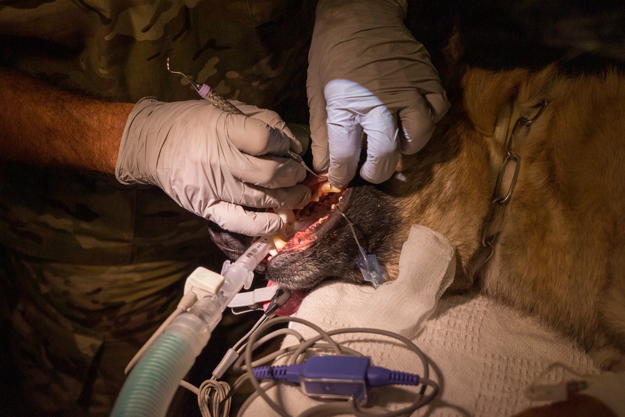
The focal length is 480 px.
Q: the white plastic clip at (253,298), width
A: Around 18 mm.
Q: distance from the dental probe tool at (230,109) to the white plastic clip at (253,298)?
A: Around 174 mm.
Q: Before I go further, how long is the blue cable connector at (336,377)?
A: Around 113 mm.
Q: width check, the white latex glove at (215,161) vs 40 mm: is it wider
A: Yep.
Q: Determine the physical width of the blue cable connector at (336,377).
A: Around 29 mm.
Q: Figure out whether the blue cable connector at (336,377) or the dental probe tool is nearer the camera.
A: The blue cable connector.
